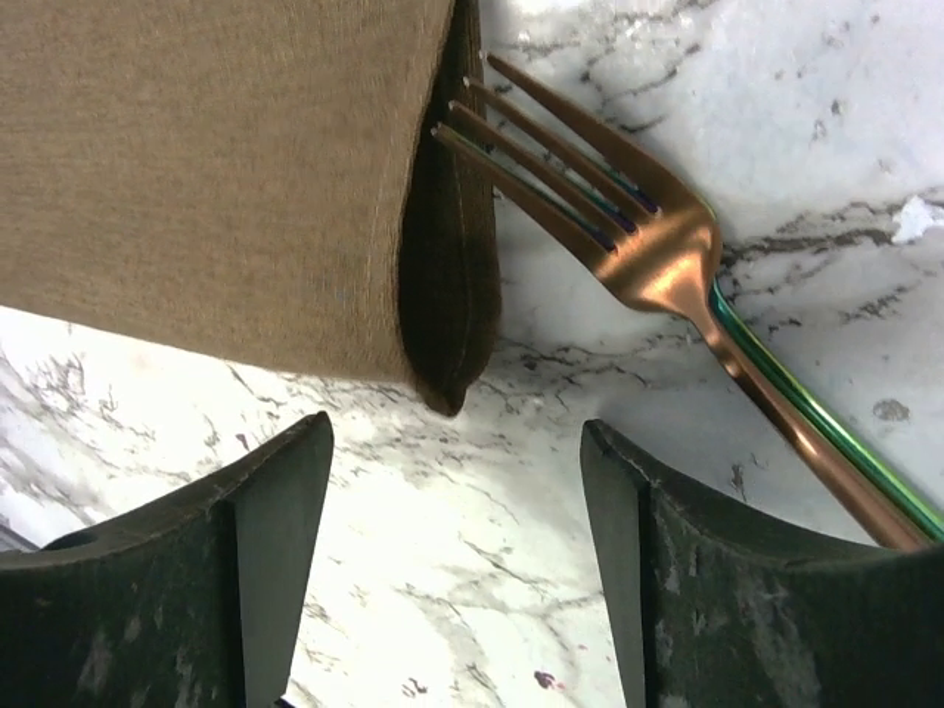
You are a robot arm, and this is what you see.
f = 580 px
> If the camera turned toward the copper fork at x=640, y=229 and badly overshot, from which edge of the view would the copper fork at x=640, y=229 leave, right or left?
left
> If a crop mistakenly cut the part of the brown napkin at x=230, y=188 out of the photo, which half was kept, left or right?
right
